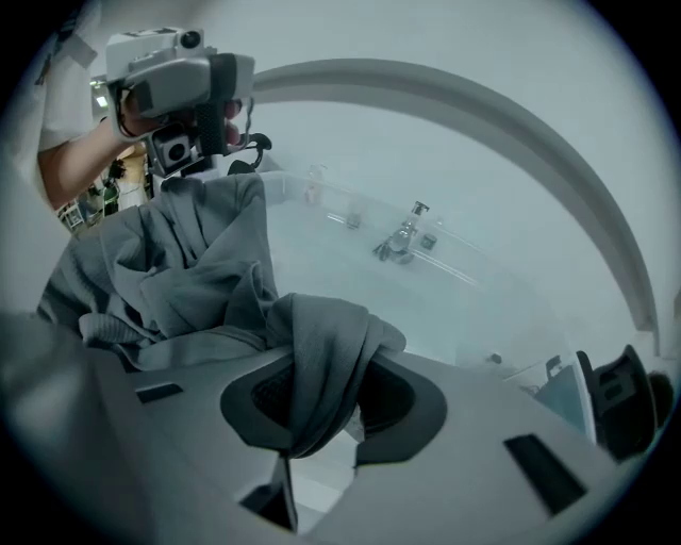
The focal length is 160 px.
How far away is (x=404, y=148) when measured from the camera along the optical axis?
22.07 inches

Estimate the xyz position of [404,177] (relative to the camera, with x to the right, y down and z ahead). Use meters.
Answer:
(0.301, -0.407, 0.625)

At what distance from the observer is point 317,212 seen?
34.00 inches

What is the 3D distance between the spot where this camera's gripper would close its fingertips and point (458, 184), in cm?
76.8

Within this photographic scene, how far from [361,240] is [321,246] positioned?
202 millimetres

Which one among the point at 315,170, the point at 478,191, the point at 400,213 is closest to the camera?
the point at 478,191

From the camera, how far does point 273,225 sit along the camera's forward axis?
0.701 m

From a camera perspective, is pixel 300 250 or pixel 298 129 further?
pixel 298 129

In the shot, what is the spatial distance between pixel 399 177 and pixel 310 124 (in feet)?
1.861

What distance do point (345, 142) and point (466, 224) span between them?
682mm

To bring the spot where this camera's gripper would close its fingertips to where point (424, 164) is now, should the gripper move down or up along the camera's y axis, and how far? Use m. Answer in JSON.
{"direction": "up", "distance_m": 0.492}

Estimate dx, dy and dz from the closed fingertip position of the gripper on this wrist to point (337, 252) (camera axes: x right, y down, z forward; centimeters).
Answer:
(1.1, -11.8, 53.2)

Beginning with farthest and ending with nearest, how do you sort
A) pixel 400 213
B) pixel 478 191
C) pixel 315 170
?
pixel 315 170 > pixel 400 213 > pixel 478 191

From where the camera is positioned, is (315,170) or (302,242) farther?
(315,170)

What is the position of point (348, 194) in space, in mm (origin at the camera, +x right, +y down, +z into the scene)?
(62, -400, 812)

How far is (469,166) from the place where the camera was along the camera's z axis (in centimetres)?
46.4

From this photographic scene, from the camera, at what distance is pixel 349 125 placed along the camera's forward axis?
0.611 m

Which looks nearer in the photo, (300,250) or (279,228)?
(300,250)

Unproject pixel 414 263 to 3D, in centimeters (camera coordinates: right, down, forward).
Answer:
(35.2, -2.5, 68.7)

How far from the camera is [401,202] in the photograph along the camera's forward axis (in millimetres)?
689

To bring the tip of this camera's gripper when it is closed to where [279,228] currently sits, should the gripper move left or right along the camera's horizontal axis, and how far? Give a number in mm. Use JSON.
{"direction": "left", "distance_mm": 249}

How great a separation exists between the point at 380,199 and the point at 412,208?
160 millimetres

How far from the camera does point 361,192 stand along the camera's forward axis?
2.523 ft

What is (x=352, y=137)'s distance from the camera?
640 millimetres

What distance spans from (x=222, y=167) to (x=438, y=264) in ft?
6.471

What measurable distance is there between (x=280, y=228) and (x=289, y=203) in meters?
0.292

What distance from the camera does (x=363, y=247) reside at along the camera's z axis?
697 mm
